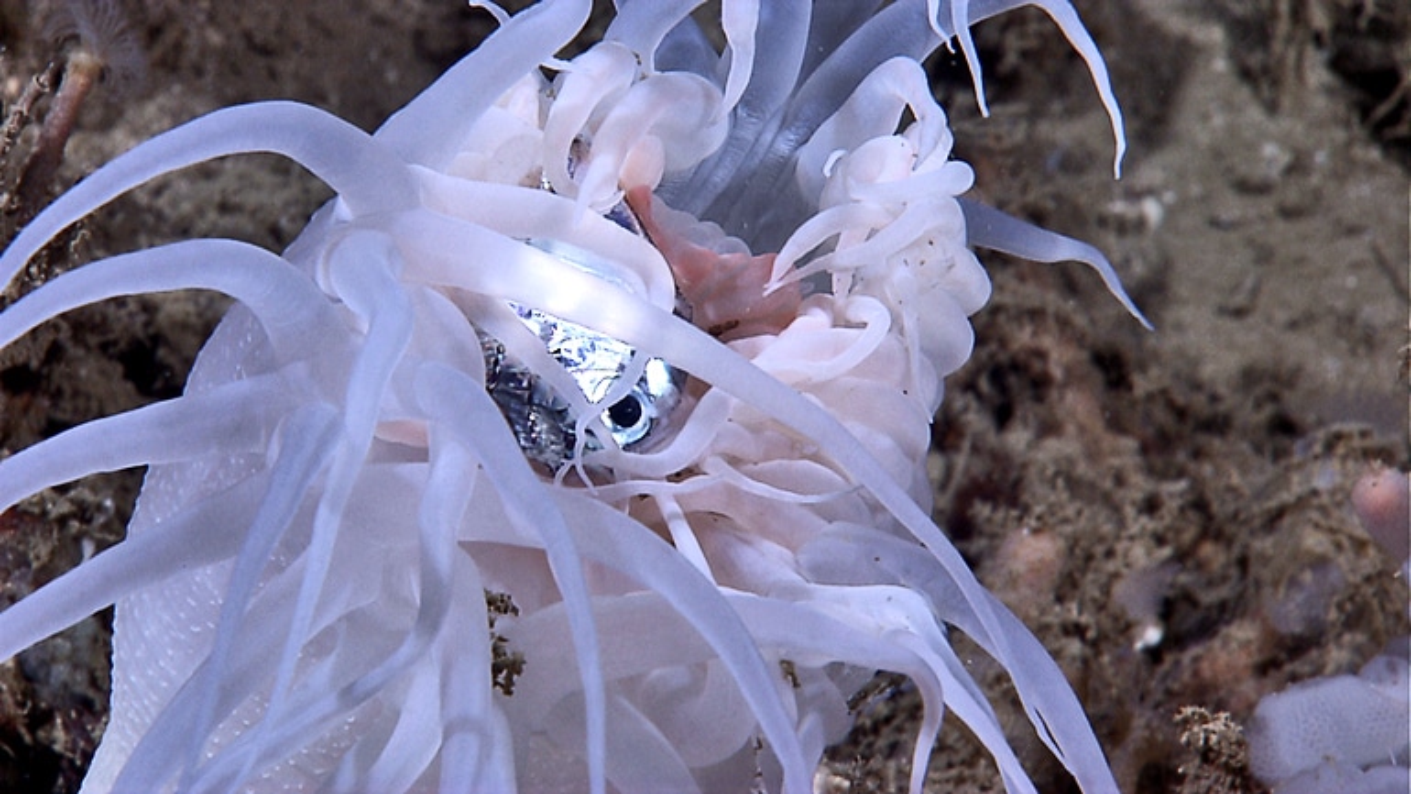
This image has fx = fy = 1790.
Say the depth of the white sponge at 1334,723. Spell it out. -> Thirty-one centimetres
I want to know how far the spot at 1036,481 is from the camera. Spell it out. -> Thirty-eight centimetres
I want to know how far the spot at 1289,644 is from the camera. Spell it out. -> Thirty-five centimetres
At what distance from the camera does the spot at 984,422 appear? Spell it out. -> Thirty-nine centimetres
